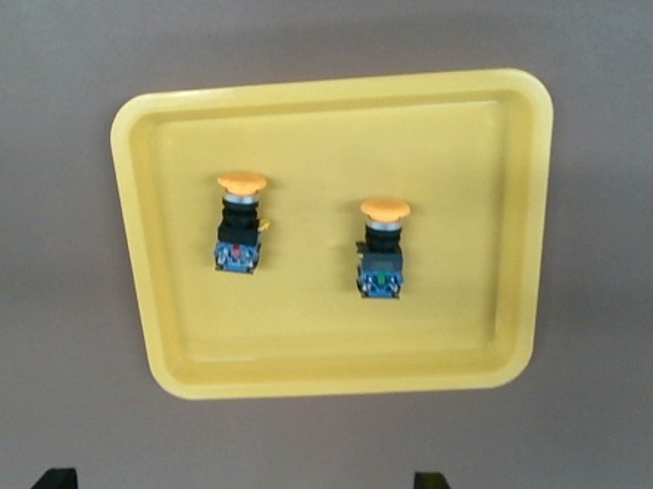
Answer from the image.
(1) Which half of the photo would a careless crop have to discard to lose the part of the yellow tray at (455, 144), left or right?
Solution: right
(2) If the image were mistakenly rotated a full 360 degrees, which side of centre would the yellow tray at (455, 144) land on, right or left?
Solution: right
